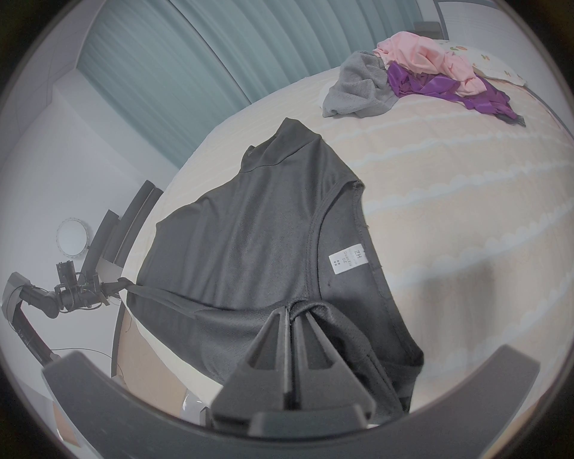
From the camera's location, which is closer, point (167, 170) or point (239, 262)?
point (239, 262)

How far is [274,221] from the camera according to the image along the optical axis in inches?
7.82

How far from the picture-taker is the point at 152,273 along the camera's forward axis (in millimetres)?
316

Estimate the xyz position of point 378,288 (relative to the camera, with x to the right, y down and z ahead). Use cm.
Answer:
(7.6, 4.9, 11.2)

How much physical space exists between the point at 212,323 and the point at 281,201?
0.585ft

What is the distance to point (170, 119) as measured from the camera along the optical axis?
4.186 ft

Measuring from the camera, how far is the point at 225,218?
0.856ft

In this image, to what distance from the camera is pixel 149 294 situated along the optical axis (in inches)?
10.20

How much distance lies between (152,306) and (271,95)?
118.1 cm

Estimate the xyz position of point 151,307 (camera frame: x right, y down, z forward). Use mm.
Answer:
(-284, 163, 239)

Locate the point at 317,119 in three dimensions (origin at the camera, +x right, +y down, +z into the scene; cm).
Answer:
(7.1, -25.6, 31.1)

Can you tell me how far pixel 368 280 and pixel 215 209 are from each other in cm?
28.9

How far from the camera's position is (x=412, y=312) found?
3.61 inches

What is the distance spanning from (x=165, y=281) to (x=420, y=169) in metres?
0.46

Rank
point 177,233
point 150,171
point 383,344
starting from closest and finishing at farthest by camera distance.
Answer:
point 383,344 → point 177,233 → point 150,171

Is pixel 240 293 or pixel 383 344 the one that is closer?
pixel 383 344

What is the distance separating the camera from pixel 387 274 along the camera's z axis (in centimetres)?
11.6

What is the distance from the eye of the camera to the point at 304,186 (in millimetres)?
199

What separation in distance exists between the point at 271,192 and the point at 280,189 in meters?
0.02

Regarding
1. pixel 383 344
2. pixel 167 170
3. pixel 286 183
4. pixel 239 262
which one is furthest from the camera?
pixel 167 170

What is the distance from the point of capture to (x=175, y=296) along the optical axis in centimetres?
21.3

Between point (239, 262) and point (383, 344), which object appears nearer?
point (383, 344)

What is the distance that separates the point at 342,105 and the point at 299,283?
1.066 feet
